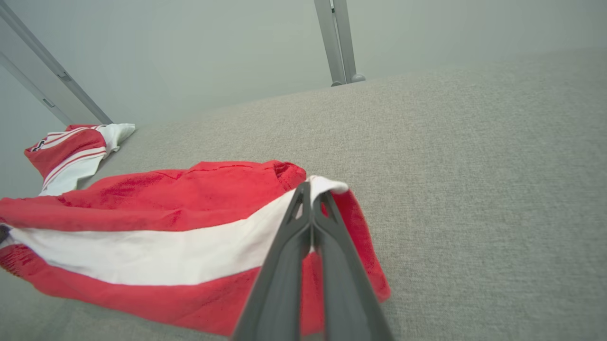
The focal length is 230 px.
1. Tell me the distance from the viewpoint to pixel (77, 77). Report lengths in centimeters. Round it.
That's 79 cm.
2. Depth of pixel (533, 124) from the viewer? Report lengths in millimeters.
204 mm from the camera.
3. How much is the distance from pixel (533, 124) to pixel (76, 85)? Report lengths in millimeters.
Close to 1228 mm.
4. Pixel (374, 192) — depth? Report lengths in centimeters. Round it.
20 cm from the camera.
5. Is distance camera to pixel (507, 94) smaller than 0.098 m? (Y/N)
N
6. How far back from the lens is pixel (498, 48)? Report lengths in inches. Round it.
About 19 in.
